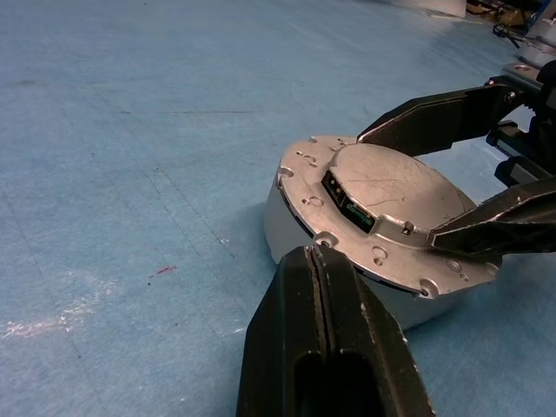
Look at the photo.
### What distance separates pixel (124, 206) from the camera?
Pixel (124, 206) sits about 14 cm away.

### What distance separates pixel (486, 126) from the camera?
Pixel (486, 126) sits about 16 cm away.

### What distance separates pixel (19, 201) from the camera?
Pixel (19, 201) sits about 12 cm away.

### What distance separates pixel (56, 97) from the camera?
Pixel (56, 97) sits about 17 cm away.

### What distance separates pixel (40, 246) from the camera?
Pixel (40, 246) sits about 12 cm away.

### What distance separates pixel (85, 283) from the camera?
Pixel (85, 283) sits about 11 cm away.

